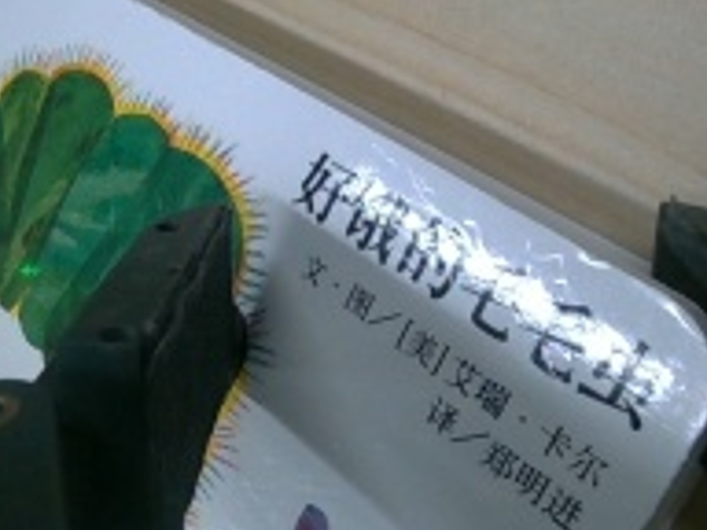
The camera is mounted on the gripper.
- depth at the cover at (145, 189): 11.6cm
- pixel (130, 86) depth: 12.1cm
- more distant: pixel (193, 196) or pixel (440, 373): pixel (193, 196)
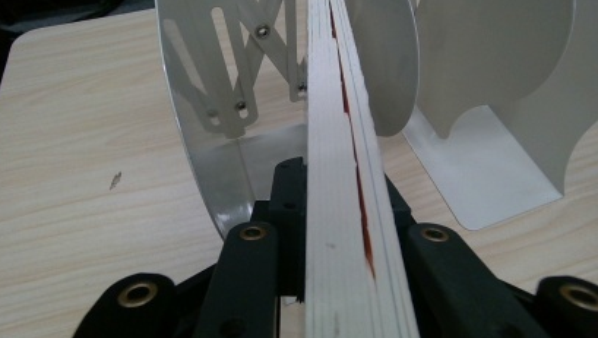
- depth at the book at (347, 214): 7.3cm
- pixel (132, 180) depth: 25.2cm
